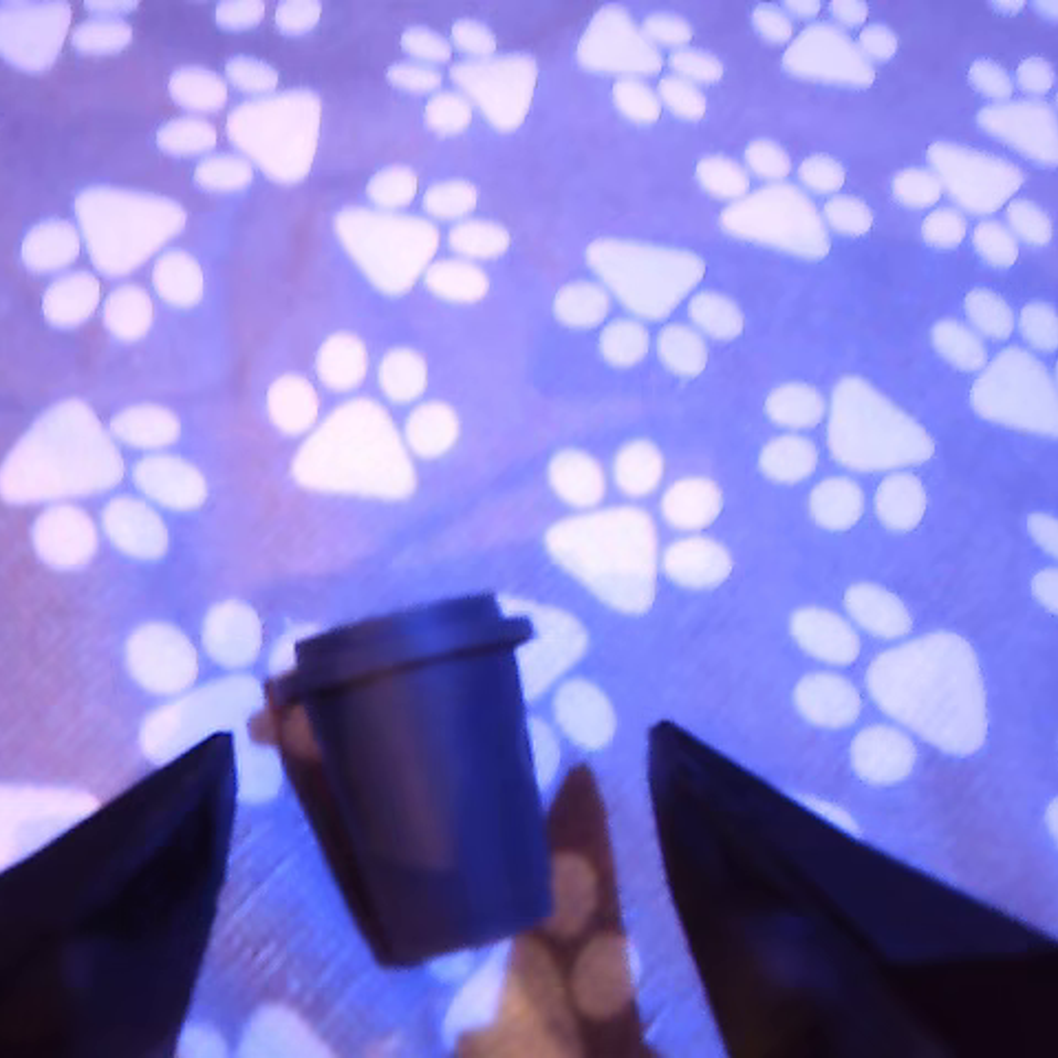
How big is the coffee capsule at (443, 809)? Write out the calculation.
Real span ≈ 4.1 cm
Edge pixels: (389, 614), (481, 943)
Span in pixels = √((481 − 389)² + (943 − 614)²) = 342 px
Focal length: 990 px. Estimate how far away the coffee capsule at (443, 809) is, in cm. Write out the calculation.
Depth = focal length × real span / span in pixels = 990 × 4.1 / 342 = 11.9 cm
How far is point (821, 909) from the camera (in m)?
0.08
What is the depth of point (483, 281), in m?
0.18
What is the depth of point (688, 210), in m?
0.20
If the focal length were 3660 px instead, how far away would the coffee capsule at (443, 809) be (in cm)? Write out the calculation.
Depth = focal length × real span / span in pixels = 3660 × 4.1 / 342 = 43.9 cm
